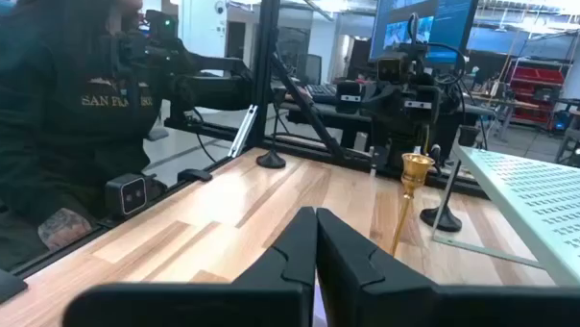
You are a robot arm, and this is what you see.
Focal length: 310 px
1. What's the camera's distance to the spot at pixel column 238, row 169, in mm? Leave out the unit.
652
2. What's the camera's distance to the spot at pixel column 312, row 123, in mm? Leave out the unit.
760
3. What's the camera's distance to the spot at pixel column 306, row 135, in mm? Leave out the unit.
951
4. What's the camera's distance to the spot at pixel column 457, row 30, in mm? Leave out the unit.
901
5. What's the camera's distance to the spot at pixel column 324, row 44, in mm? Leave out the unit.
3937
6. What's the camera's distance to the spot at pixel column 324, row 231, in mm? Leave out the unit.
82
